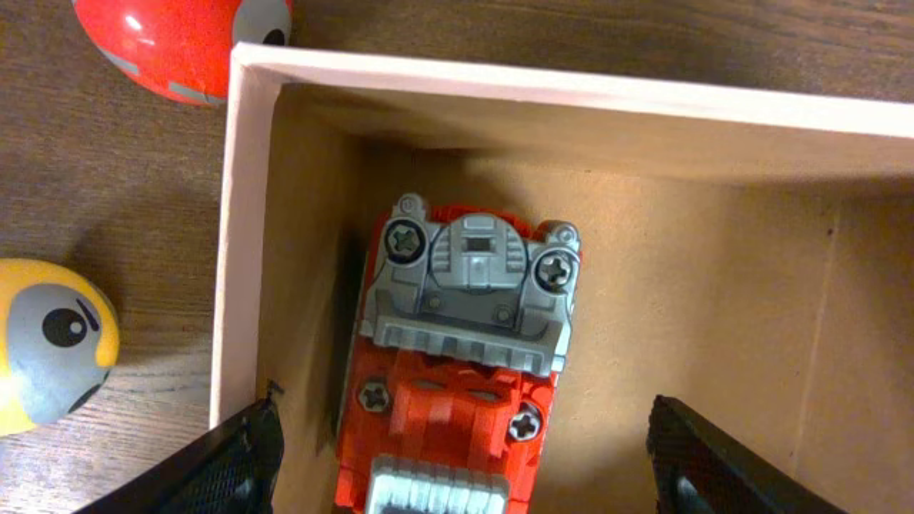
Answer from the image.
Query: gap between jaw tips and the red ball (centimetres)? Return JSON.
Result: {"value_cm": 13.3}
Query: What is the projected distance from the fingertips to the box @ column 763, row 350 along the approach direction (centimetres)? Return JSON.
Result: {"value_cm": 8.0}
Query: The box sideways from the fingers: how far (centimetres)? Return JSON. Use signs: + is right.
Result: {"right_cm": 12.3}
